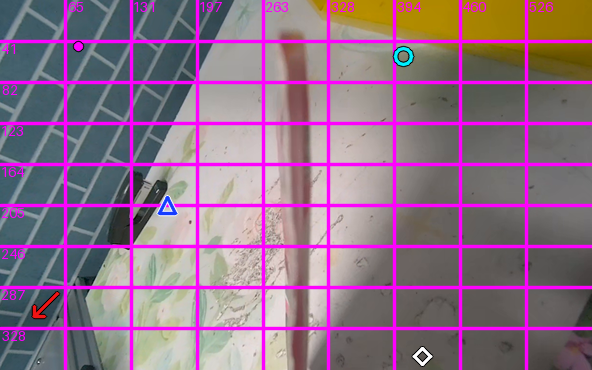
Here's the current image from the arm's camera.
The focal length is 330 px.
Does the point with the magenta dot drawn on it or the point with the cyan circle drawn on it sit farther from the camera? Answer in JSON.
{"value": "point with the magenta dot drawn on it"}
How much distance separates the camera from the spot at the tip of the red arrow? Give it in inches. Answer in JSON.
{"value_in": 21.0}
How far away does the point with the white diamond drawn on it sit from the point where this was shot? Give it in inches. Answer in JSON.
{"value_in": 6.4}
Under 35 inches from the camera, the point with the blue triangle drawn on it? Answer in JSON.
{"value": true}
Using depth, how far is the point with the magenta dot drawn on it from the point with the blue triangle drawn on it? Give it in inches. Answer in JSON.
{"value_in": 10.8}
